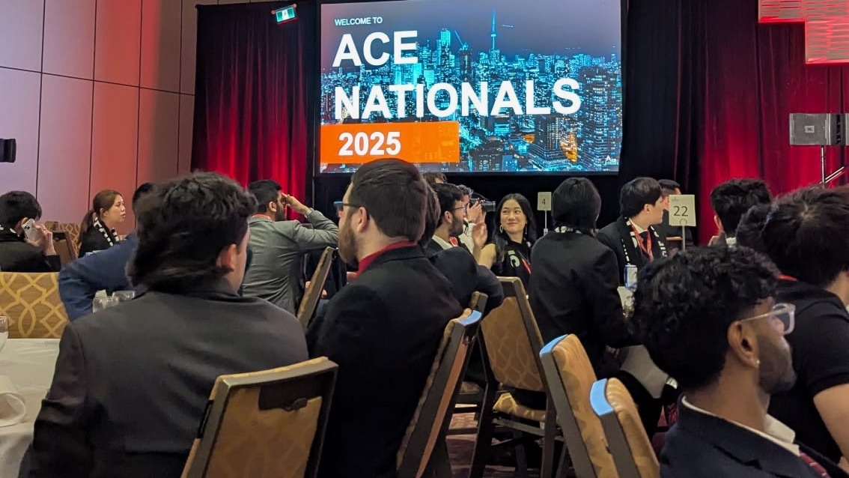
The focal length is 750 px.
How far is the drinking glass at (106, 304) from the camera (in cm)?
216.8
